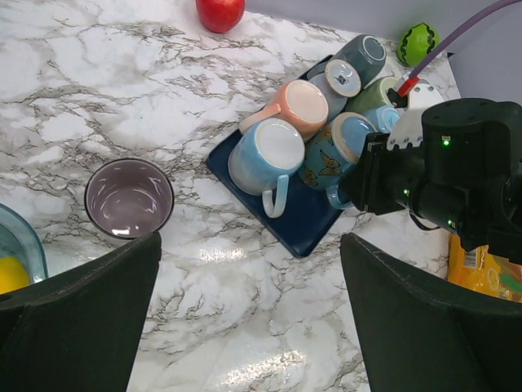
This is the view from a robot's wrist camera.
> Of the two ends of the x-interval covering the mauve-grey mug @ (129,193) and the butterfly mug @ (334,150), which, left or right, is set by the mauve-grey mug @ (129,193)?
left
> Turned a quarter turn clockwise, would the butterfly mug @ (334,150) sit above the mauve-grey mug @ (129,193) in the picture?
no
